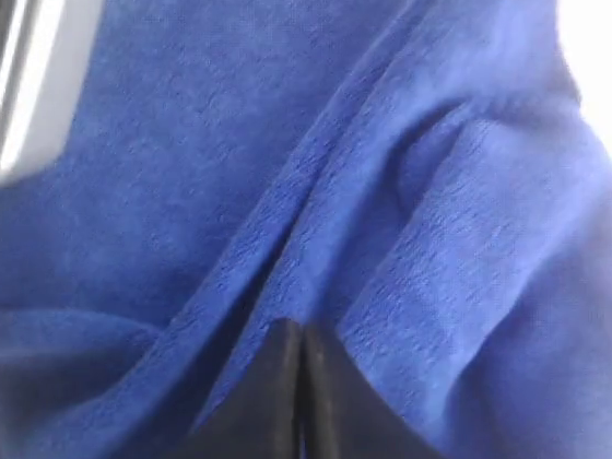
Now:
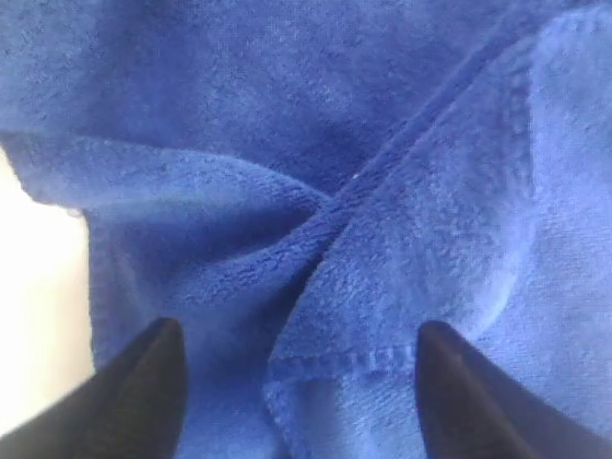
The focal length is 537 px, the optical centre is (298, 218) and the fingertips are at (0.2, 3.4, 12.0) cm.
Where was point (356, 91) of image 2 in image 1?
[194, 237]
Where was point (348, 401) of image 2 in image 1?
out of view
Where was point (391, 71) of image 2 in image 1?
[222, 215]
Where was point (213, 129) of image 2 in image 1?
[69, 287]
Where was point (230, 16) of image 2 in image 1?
[77, 187]
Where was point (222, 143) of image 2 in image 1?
[77, 298]
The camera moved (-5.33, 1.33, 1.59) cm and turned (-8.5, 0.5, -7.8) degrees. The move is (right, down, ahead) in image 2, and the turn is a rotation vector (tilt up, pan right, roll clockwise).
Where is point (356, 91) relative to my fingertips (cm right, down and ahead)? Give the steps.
Same point in image 1: (194, 237)
Lens distortion: small
Corrected for the turn = (194, 237) rotated by (8.5, -0.5, 7.8) degrees = (192, 142)
Shift in x = 192 - 356 = -164 px
Pixels from centre = 192 - 298 = -106 px
Depth = (focal length · move right - pixels from centre · move ahead) / shift = (537 · (-5.33) - (-106) · 1.59) / (-164) = (-2862.21 - (-168.54)) / (-164) = -2693.67 / (-164) = 16.4 cm
Right of the camera = (x - centre x) · depth / focal length = (356 - 298) · 16.4 / 537 = 1.8 cm
Down from the camera = (y - centre y) · depth / focal length = (91 - 218) · 16.4 / 537 = -3.9 cm
From the fingertips = (right, down, depth) - fingertips = (1.8, -3.9, 16.4) - (0.2, 3.4, 12.0) = (1.6, -7.3, 4.4) cm
Between the fingers? no
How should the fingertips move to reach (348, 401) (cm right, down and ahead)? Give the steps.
Same point in image 1: out of view, so can't triangulate
Depth ≈ 15.1 cm
Right of the camera = (x - centre x) · depth / focal length = (348 - 298) · 15.1 / 537 = 1.4 cm
Down from the camera = (y - centre y) · depth / focal length = (401 - 218) · 15.1 / 537 = 5.1 cm
From the fingertips = (right, down, depth) - fingertips = (1.4, 5.1, 15.1) - (0.2, 3.4, 12.0) = (1.2, 1.7, 3.1) cm
Between the fingers? no
